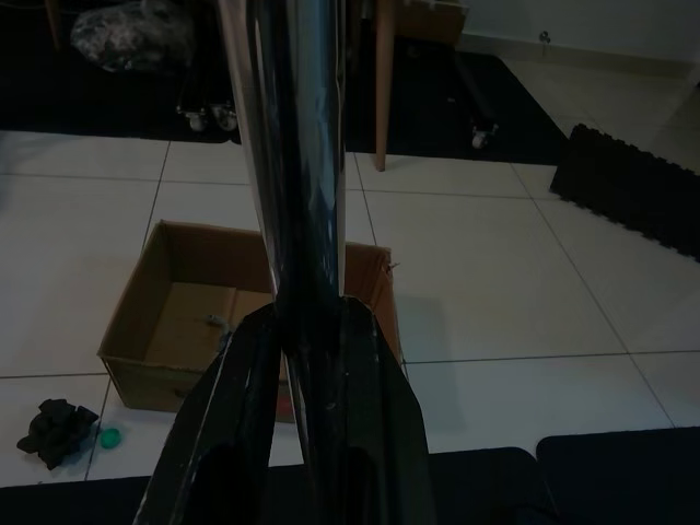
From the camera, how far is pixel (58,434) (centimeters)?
70.8 centimeters.
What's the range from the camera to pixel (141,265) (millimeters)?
786 millimeters.
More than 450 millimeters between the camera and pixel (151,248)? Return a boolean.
True
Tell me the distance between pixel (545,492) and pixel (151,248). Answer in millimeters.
893 millimeters.
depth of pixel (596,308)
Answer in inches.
46.9 inches.
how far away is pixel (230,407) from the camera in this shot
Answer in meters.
0.070 meters.
